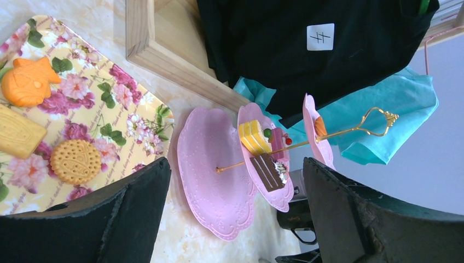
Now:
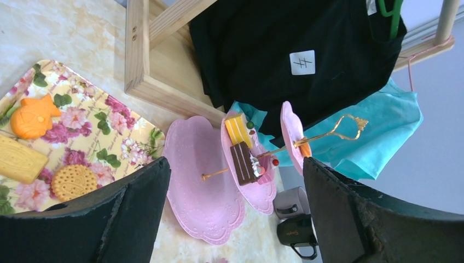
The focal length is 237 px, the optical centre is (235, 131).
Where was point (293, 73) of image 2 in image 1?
[308, 48]
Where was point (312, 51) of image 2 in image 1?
[332, 25]
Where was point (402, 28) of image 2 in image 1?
[435, 3]
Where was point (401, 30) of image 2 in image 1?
[433, 5]
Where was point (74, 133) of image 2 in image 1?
[75, 104]
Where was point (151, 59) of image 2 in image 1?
[154, 25]
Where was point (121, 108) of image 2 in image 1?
[127, 79]
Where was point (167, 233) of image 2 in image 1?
[172, 214]
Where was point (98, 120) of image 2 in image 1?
[101, 92]
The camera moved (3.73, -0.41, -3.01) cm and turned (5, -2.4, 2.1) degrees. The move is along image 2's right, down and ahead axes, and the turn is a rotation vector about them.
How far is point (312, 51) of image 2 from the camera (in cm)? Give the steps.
Match in image 1: (332, 25)
Lens distortion: small
Corrected for the turn = (332, 25) rotated by (-5, 2.4, -2.1) degrees = (337, 44)
Parallax in x = 337 − 312 = 25 px
Pixels from centre = 337 − 235 = 102 px
Depth = (focal length × move right − pixels from centre × move ahead) ÷ parallax = (237 × 3.73 − 102 × (-3.01)) ÷ 25 = (884.01 − (-307.02)) ÷ 25 = 1191.03 ÷ 25 = 47.6 cm
